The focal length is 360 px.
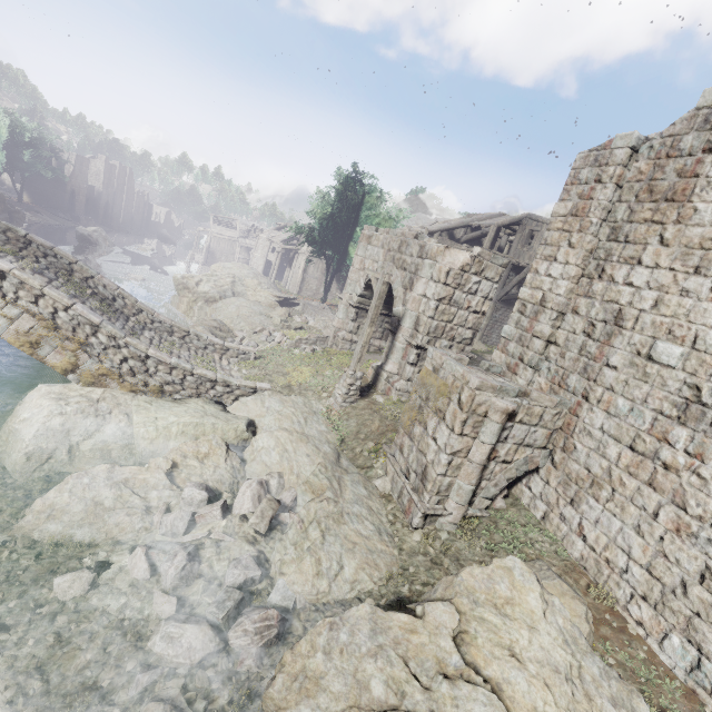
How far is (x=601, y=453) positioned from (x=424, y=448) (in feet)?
11.6

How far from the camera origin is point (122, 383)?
1087cm

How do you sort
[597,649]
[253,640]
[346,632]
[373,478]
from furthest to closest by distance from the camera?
1. [373,478]
2. [597,649]
3. [253,640]
4. [346,632]

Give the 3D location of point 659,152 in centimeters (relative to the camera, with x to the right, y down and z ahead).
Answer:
(613, -411, 720)

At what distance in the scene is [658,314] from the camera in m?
6.74

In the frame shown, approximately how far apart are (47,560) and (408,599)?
6.66 m

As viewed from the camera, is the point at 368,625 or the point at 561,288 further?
the point at 561,288

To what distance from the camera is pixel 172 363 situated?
11.2 meters

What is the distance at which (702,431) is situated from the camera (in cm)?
589

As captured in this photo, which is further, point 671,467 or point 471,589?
point 671,467

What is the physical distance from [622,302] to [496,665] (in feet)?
22.6

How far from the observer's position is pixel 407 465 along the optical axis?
8.64m

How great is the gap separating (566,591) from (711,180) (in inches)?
302

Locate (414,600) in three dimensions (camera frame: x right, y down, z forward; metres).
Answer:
(1.06, 4.45, 6.48)

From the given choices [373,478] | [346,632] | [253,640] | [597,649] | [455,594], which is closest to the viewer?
[346,632]

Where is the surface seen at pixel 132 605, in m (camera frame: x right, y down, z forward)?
(-3.73, 4.18, 5.96)

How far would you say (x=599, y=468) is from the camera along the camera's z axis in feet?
23.7

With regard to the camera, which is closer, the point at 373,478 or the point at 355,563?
the point at 355,563

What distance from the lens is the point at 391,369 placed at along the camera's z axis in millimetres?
13625

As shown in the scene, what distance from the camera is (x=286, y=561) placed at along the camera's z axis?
266 inches

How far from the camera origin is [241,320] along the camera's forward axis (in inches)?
823

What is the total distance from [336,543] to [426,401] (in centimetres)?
364

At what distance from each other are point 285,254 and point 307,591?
52.2 metres
